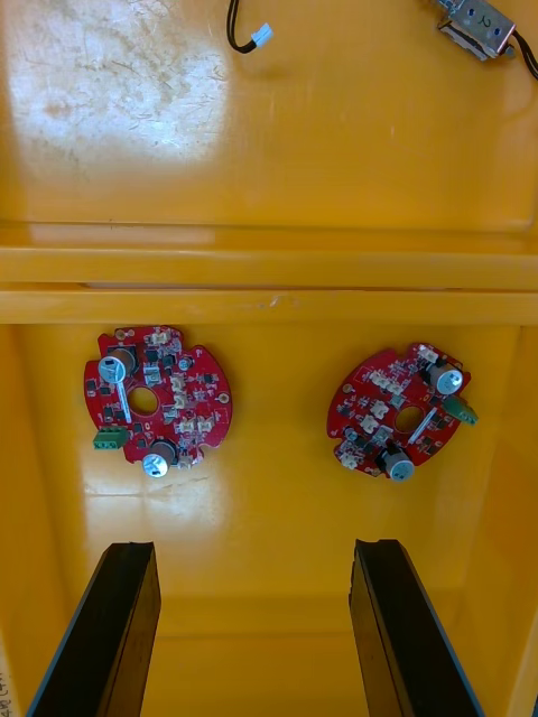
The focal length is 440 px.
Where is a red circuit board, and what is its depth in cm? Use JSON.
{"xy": [402, 382], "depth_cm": 26.0}
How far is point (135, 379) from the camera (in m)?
0.261
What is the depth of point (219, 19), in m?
0.208
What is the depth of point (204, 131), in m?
0.224
